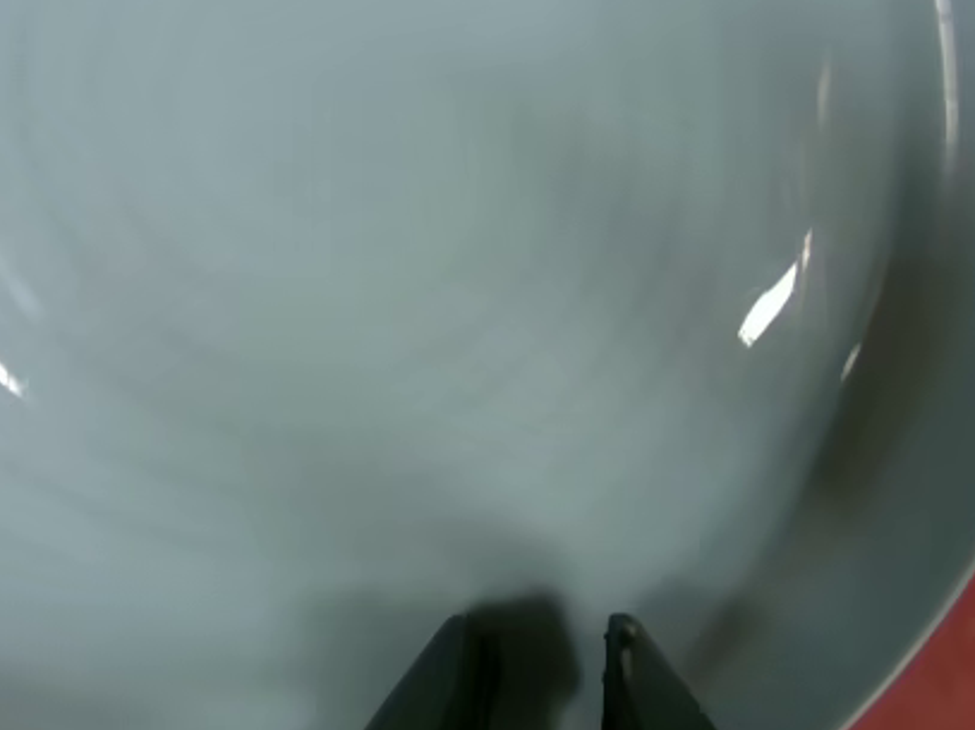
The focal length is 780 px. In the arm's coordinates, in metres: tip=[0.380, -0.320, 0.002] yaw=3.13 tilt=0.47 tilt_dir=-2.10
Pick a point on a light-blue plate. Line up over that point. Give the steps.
Light-blue plate: pixel (379, 259)
Spot straight below the gripper: (529, 637)
Offset right in the image ≈ -0.019 m
Offset up in the image ≈ 0.048 m
Image right, in the arm's axes = (cos(yaw), sin(yaw)) = (cos(3.13), sin(3.13)) = (-1.000, 0.012)
Image up, in the arm's axes = (-sin(yaw), cos(yaw)) = (-0.012, -1.000)
Move = offset right · image right + offset up · image up = -0.019 · (-1.000, 0.012) + 0.048 · (-0.012, -1.000) = (0.018, -0.048) m
Target = tip + move = (0.380, -0.320) + (0.018, -0.048) = (0.398, -0.368) m
Length of the move = √(0.018² + (-0.048)²) = 0.051 m
Lined up already (within 0.02 m)? 0.051 ≥ 0.02, so no
